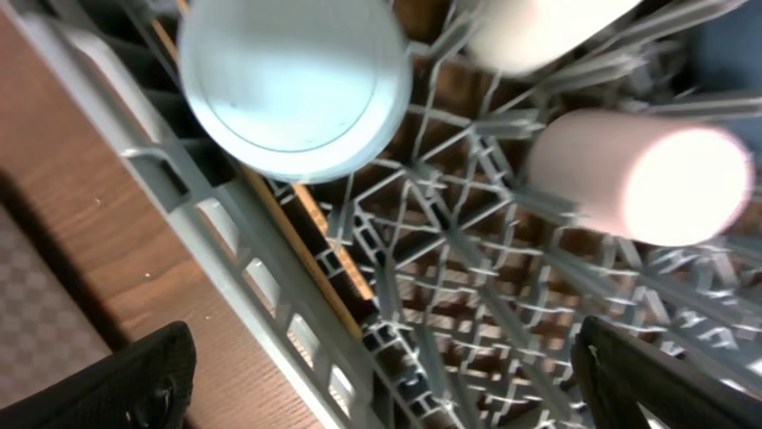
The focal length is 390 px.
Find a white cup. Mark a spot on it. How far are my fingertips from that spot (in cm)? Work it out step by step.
Where the fingertips would meet: pixel (376, 354), depth ≈ 9.5 cm
White cup: pixel (655, 173), depth ≈ 16.9 cm
Forward = object depth - fingertip depth = 16.9 - 9.5 = 7.4 cm
Right of the fingertips ≈ 12.3 cm
Down from the fingertips ≈ -5.2 cm
Distance = sqrt(forward^2 + right^2 + down^2) = sqrt(7.4^2 + 12.3^2 + (-5.2)^2) = 15.3 cm
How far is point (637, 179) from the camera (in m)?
0.17
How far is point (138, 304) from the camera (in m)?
0.28
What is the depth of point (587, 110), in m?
0.23
